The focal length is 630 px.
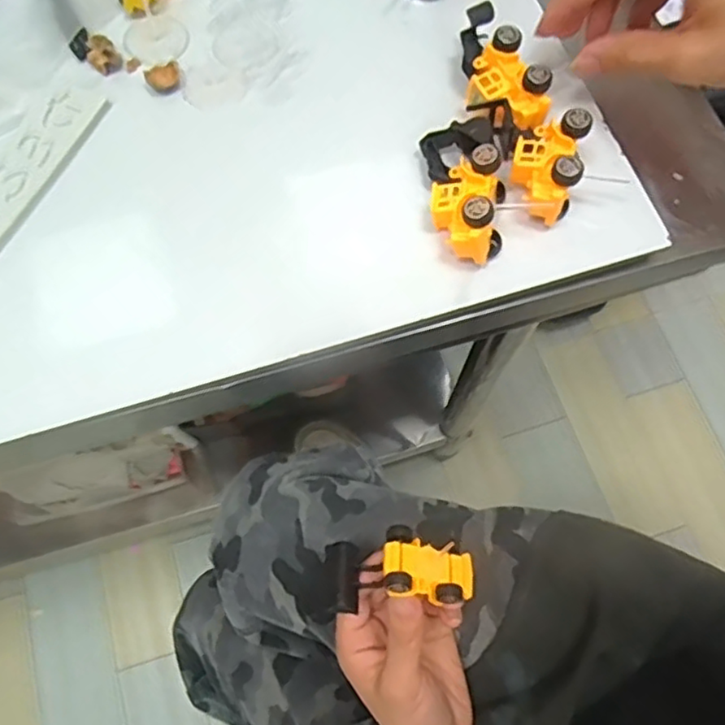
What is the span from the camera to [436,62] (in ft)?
1.250

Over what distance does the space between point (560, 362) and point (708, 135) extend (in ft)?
2.543

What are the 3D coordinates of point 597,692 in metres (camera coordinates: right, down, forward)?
(0.151, 0.212, 0.403)

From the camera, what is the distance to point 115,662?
0.961 meters

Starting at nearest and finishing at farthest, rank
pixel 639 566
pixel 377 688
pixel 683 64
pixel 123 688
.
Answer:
pixel 683 64 → pixel 377 688 → pixel 639 566 → pixel 123 688

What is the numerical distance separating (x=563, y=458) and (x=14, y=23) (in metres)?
0.948

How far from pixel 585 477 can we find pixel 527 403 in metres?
0.155

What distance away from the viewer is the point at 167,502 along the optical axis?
0.895 meters

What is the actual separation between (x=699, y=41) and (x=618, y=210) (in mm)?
87

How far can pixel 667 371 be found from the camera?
1.148 meters

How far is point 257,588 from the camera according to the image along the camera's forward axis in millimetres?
428

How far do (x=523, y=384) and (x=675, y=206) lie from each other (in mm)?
751

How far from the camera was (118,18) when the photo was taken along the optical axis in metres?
0.388

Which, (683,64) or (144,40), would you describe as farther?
(144,40)

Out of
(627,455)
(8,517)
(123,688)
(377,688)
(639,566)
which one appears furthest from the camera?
(627,455)

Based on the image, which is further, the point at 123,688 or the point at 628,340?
the point at 628,340

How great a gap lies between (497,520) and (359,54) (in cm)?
33.2

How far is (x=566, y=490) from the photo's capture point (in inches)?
41.48

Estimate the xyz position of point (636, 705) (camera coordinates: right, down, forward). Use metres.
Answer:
(0.173, 0.216, 0.396)

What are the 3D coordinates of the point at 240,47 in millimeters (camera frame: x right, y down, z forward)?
(-75, -192, 384)

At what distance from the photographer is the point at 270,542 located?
0.429 metres

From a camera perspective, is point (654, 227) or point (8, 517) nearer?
point (654, 227)

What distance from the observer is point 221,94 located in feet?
1.221
